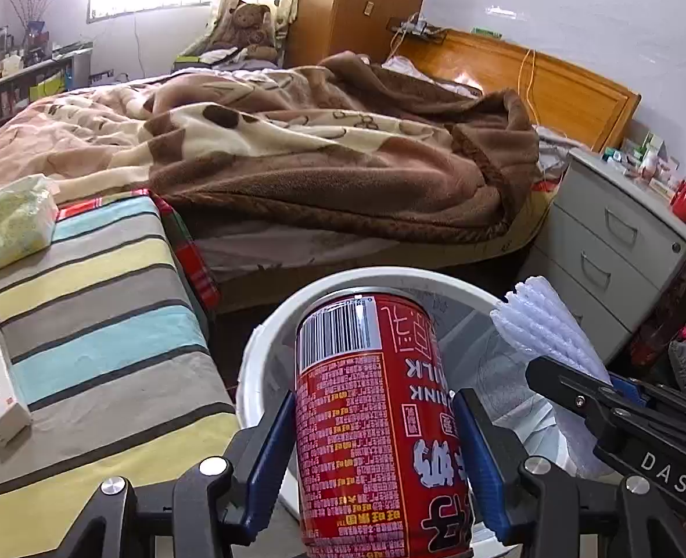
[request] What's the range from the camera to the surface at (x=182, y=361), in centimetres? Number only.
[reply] 22
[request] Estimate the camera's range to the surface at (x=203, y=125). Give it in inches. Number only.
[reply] 24
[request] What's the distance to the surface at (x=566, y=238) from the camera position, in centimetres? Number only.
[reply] 80
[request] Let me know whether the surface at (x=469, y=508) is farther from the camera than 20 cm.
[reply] No.
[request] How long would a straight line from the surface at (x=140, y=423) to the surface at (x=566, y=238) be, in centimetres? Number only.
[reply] 96
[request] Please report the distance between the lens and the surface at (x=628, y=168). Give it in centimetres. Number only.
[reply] 65
